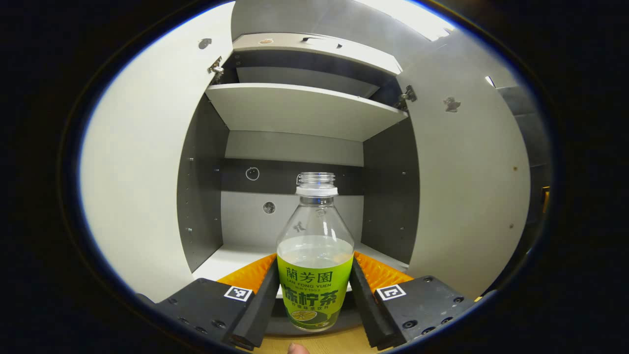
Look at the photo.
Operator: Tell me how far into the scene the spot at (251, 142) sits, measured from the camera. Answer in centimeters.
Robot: About 48.5 centimeters
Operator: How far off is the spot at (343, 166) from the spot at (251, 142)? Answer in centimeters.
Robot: About 33.7 centimeters
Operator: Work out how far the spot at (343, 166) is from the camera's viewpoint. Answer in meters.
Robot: About 0.564 meters
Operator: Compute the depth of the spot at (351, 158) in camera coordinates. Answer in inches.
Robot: About 22.7 inches
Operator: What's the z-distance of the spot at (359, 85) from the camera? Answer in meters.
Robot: About 0.430 meters
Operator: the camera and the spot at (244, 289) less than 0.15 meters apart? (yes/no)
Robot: Yes
